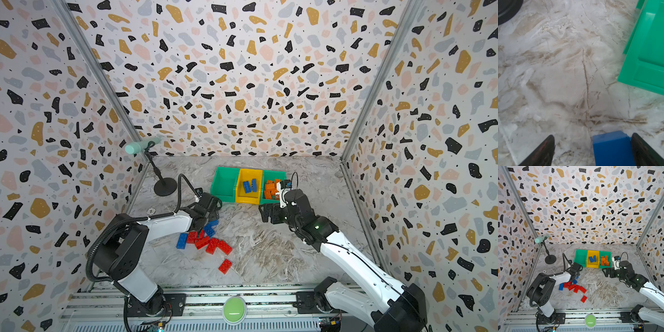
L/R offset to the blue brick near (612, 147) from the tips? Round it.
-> 2cm right
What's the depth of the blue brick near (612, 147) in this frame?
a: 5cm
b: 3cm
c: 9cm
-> c
